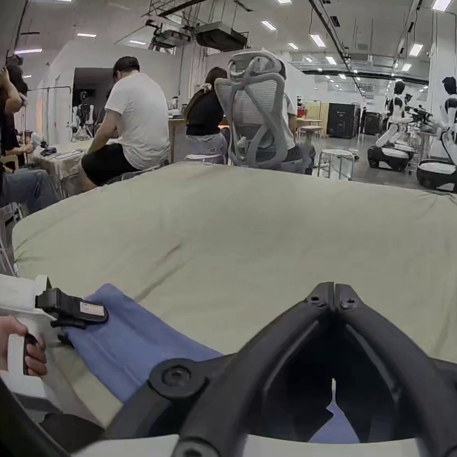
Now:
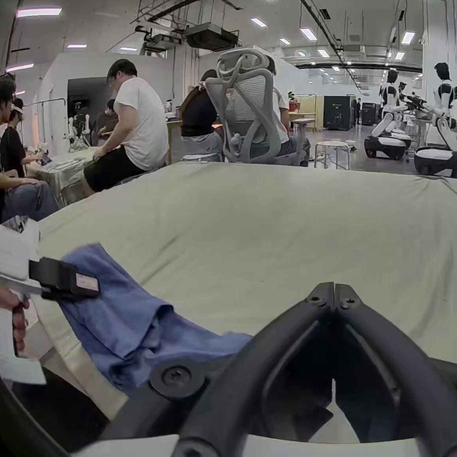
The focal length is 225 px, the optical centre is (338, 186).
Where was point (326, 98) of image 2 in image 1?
[331, 105]
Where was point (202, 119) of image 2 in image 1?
[209, 118]
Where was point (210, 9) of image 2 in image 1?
[222, 8]
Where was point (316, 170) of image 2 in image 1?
[320, 177]
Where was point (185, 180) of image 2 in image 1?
[189, 181]
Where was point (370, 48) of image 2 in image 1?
[377, 58]
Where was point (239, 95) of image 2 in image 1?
[248, 98]
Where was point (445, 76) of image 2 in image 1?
[452, 90]
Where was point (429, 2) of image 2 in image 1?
[438, 16]
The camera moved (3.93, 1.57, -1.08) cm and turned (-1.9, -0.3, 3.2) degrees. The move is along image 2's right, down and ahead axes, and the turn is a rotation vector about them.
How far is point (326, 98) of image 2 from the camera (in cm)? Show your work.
In image 1: (331, 105)
Lens distortion: small
Corrected for the turn = (331, 105) rotated by (1.9, 0.3, -3.2) degrees = (327, 97)
Disparity in x = 327 - 326 = 1 px, too small to triangulate
Estimated depth ≈ 691.9 cm
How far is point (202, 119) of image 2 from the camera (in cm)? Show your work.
In image 1: (209, 118)
Lens distortion: too large to triangulate
Estimated depth ≈ 152.8 cm
